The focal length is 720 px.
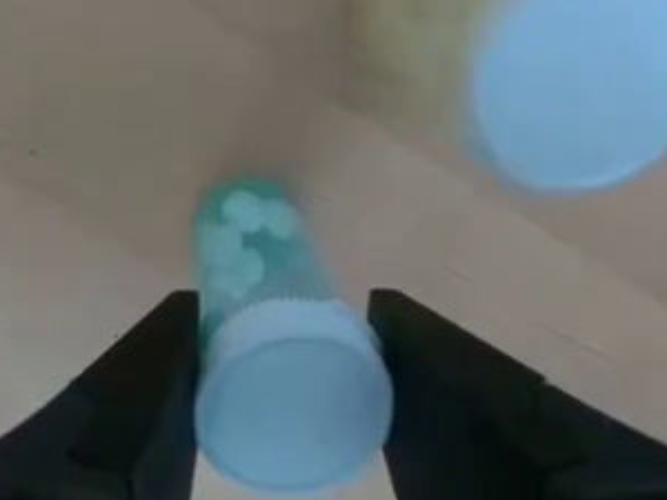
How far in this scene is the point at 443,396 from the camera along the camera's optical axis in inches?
3.26

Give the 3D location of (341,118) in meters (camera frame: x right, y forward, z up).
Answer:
(0.001, 0.138, 0.025)

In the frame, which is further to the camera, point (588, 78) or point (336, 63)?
point (336, 63)

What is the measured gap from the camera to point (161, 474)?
6.8cm

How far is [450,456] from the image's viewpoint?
0.083 metres

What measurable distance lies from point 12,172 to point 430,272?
0.087 m

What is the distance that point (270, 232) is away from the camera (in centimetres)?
12.8

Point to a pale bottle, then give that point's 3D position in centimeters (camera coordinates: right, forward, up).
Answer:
(559,58), at (2.2, 7.5, 1.9)

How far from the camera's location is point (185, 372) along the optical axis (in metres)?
0.079

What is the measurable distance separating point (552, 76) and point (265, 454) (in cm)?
5.5

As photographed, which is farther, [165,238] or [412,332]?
[165,238]

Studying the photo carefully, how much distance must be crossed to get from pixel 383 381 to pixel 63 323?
0.274ft

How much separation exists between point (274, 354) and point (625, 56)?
50 mm

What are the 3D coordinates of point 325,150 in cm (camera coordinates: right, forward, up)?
(-0.2, 14.0, 2.0)

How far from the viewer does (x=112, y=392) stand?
7.0cm

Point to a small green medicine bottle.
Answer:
[259,285]

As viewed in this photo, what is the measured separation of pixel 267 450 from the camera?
9.0cm

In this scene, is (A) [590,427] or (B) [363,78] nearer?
(A) [590,427]

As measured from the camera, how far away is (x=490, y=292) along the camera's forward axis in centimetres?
16.0
